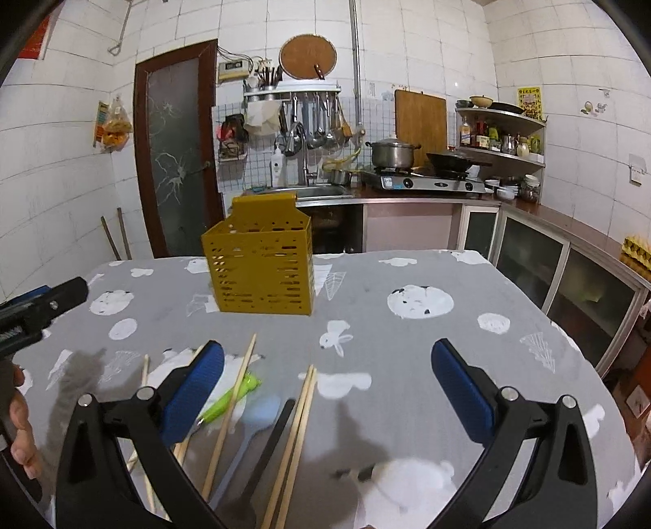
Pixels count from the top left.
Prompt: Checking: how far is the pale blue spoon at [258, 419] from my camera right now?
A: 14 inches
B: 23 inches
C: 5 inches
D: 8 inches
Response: D

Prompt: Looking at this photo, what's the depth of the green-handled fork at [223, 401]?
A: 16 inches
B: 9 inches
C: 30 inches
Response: B

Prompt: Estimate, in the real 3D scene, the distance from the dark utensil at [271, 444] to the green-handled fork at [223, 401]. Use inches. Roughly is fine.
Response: 3 inches.

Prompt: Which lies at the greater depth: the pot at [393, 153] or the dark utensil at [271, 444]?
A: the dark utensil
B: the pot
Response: B

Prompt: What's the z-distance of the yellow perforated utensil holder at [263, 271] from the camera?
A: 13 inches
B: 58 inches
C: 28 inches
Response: A

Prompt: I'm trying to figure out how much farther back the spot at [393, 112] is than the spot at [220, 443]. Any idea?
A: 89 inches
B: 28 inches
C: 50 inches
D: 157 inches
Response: C

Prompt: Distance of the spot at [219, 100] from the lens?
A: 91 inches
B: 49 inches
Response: B

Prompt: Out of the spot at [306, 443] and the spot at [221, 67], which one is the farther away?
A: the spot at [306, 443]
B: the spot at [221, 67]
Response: B

